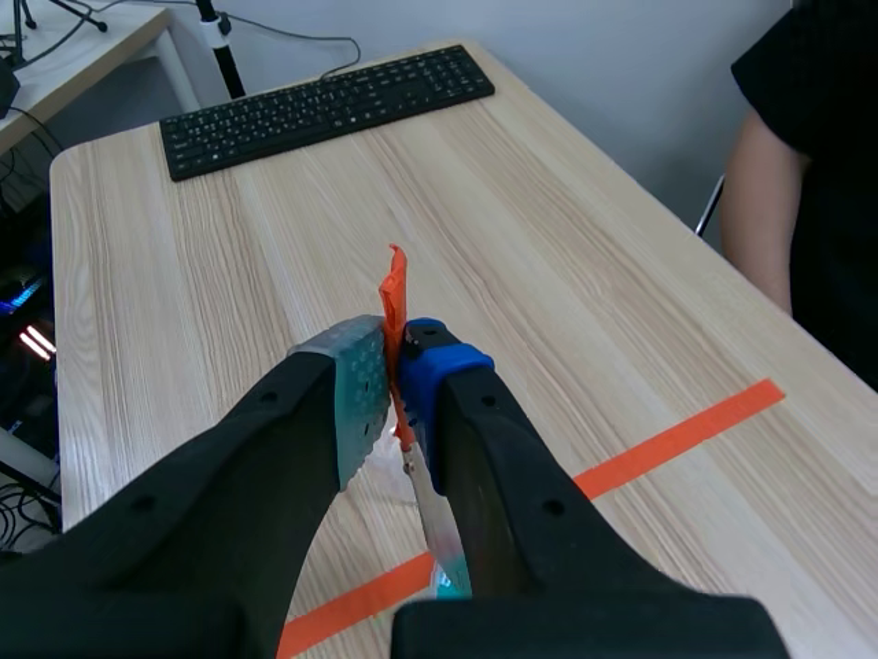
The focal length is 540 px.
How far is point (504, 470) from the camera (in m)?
0.073
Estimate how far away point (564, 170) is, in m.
0.618
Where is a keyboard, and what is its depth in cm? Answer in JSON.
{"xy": [323, 103], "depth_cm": 69.9}
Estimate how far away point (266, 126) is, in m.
0.674
